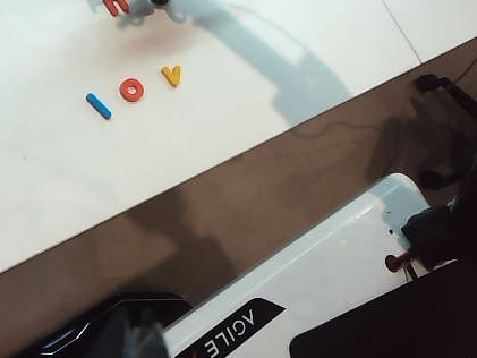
Prompt: After a 0.2 metres push forward along its pointing axis, is the end effector still shy of the blue bar @ column 101, row 109?
Response: Yes

Prompt: State the lateral offset of the blue bar @ column 101, row 109 with respect to the gripper tips. Give it in m.
Response: left by 0.08

